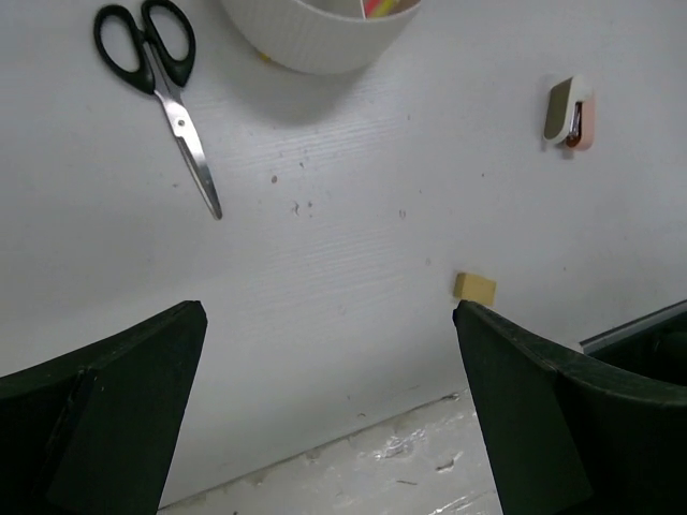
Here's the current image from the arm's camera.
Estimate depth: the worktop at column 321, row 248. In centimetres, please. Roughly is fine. About 33 centimetres.
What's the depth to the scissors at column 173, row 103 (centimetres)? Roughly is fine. About 29 centimetres.
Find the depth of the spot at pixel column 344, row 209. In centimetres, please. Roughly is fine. About 33 centimetres.
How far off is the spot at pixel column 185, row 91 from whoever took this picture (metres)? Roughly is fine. About 0.30 metres.
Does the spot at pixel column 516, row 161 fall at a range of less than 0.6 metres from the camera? Yes.
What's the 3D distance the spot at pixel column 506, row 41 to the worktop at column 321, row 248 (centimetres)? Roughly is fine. About 27 centimetres.
